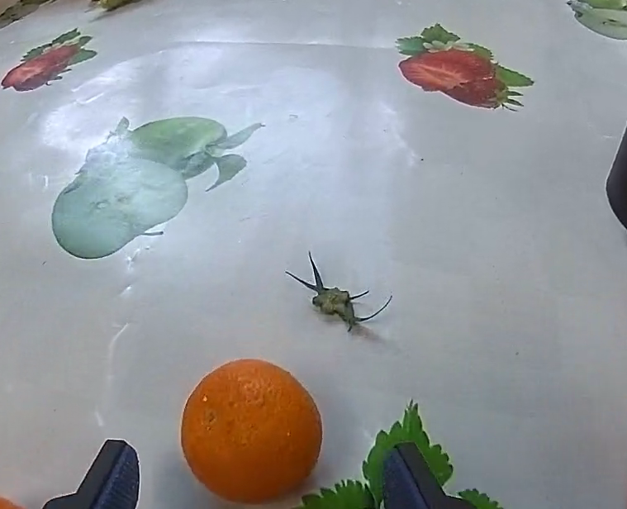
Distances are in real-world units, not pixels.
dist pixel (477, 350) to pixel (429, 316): 19 millimetres
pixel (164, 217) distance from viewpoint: 191 millimetres
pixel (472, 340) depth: 151 millimetres
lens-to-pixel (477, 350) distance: 149 millimetres
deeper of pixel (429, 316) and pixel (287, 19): pixel (287, 19)
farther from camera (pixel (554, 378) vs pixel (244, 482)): pixel (554, 378)
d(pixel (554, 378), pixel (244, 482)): 98 millimetres
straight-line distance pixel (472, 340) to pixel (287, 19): 246 millimetres
